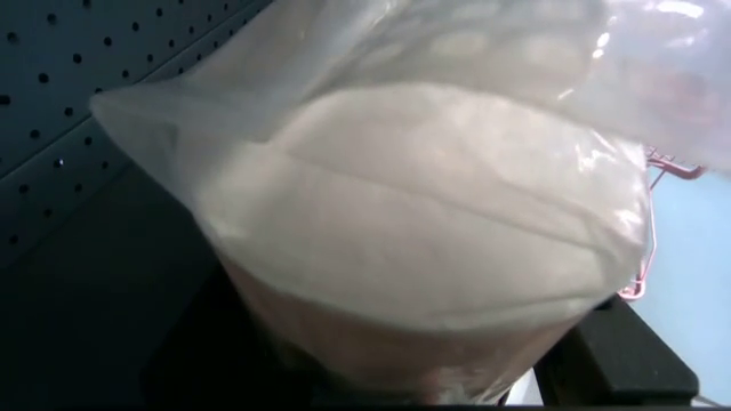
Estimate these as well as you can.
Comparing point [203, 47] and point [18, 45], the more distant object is point [203, 47].
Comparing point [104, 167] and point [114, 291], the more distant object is point [104, 167].
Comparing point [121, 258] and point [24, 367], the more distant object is point [121, 258].
